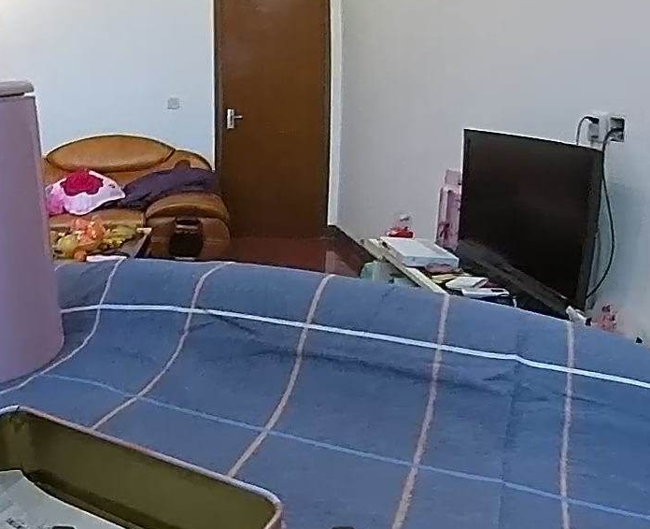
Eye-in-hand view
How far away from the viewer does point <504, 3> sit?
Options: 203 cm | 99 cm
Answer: 203 cm
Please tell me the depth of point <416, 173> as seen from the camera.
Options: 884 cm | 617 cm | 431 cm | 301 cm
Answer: 301 cm
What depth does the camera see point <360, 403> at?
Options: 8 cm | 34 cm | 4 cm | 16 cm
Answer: 34 cm
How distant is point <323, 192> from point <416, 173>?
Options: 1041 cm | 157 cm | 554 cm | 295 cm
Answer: 157 cm
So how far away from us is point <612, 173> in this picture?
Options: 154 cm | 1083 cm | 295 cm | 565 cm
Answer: 154 cm
